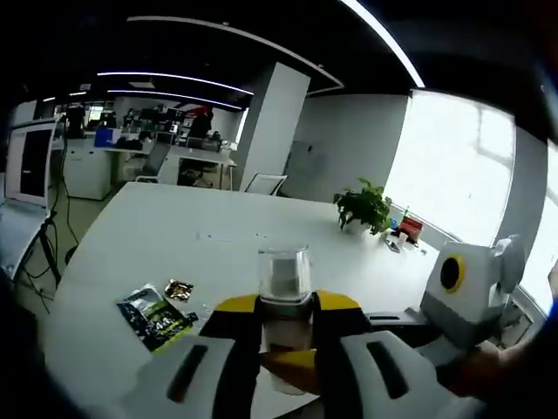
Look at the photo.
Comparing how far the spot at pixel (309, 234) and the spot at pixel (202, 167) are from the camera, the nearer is the spot at pixel (309, 234).
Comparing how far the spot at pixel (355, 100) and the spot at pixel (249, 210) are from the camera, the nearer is the spot at pixel (249, 210).
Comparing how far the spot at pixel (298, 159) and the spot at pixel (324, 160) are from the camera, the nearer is the spot at pixel (324, 160).
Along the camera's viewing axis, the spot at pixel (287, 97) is 2.71 metres out.
